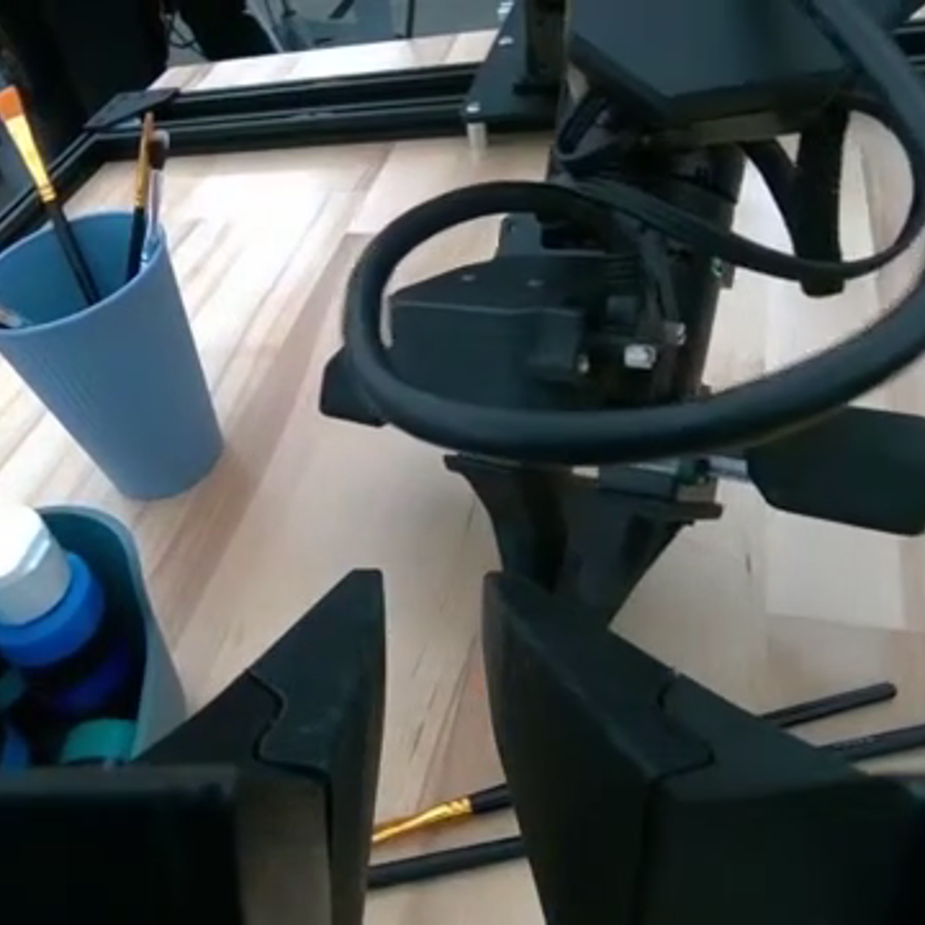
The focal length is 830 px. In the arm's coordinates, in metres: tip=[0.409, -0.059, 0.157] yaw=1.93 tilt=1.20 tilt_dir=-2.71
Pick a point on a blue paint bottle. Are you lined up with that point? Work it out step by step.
Blue paint bottle: pixel (32, 581)
Spot straight below the gripper: below the picture
Gap right in the picture ≈ -0.111 m
Gap up in the picture ≈ 0.076 m
Picture right, in the arm's axes = (cos(yaw), sin(yaw)) = (cos(1.93), sin(1.93)) = (-0.352, 0.936)
Picture up, in the arm's axes = (-sin(yaw), cos(yaw)) = (-0.936, -0.352)
Move = gap right * picture right + gap up * picture up = -0.111 * (-0.352, 0.936) + 0.076 * (-0.936, -0.352) = (-0.032, -0.131) m
Target = tip + move = (0.409, -0.059) + (-0.032, -0.131) = (0.377, -0.190) m
Length of the move = sqrt((-0.032)^2 + (-0.131)^2) = 0.135 m
Lined up (within 0.02 m)? 0.135 >= 0.02, so no
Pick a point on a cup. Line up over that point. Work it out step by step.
Cup: pixel (106, 358)
Spot straight below the gripper: below the picture
Gap right in the picture ≈ -0.121 m
Gap up in the picture ≈ 0.192 m
Picture right, in the arm's axes = (cos(yaw), sin(yaw)) = (cos(1.93), sin(1.93)) = (-0.352, 0.936)
Picture up, in the arm's axes = (-sin(yaw), cos(yaw)) = (-0.936, -0.352)
Move = gap right * picture right + gap up * picture up = -0.121 * (-0.352, 0.936) + 0.192 * (-0.936, -0.352) = (-0.137, -0.181) m
Target = tip + move = (0.409, -0.059) + (-0.137, -0.181) = (0.272, -0.240) m
Length of the move = sqrt((-0.137)^2 + (-0.181)^2) = 0.227 m
Lined up before the move (within 0.02 m)? 0.227 >= 0.02, so no
